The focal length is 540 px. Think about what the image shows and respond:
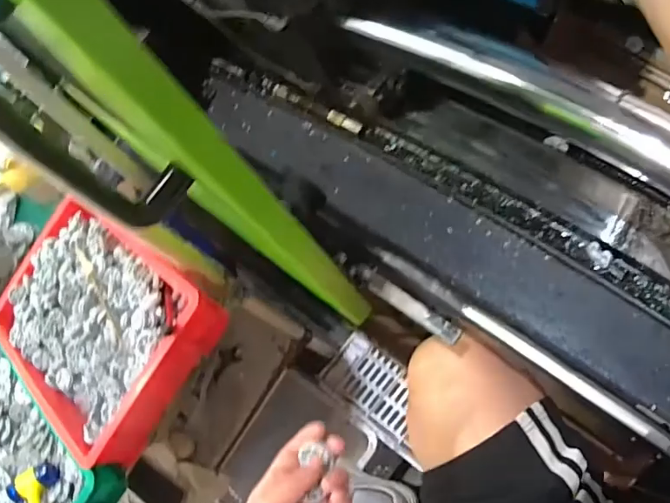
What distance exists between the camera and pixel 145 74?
23.6 centimetres

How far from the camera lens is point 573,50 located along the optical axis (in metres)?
0.71

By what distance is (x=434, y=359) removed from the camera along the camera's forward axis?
536 millimetres

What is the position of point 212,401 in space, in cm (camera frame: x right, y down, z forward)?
(-21.0, 25.6, 87.7)

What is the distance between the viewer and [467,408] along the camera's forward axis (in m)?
0.48

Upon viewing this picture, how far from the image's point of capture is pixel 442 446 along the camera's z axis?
492 millimetres

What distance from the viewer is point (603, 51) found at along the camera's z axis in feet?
2.29

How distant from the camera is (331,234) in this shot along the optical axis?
1.683 feet

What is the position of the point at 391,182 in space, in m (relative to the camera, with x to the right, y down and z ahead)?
(0.066, -0.080, 0.617)

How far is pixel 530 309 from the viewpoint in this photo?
0.52 m

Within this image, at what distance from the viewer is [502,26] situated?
0.73m
